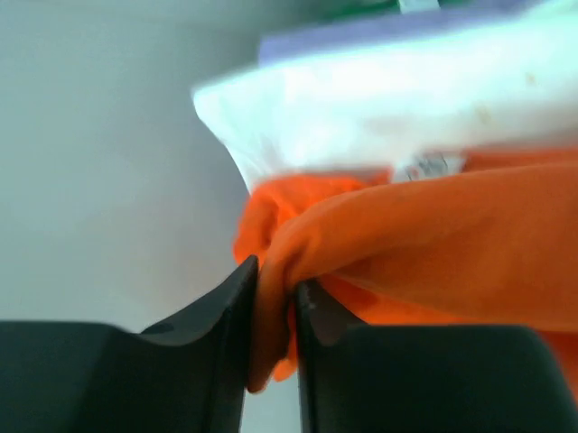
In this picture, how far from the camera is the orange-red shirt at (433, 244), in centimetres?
13.2
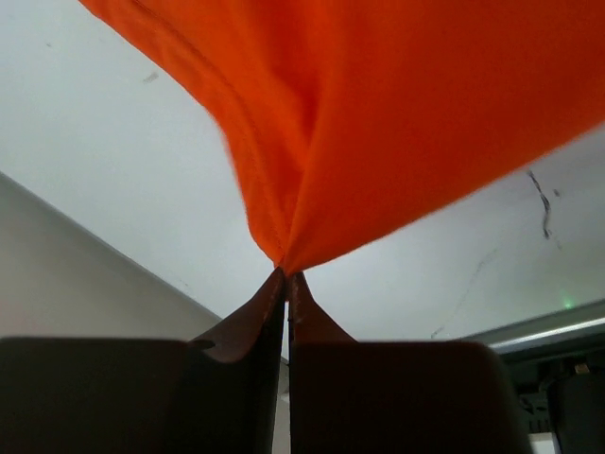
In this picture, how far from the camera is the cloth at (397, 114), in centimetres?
14.4
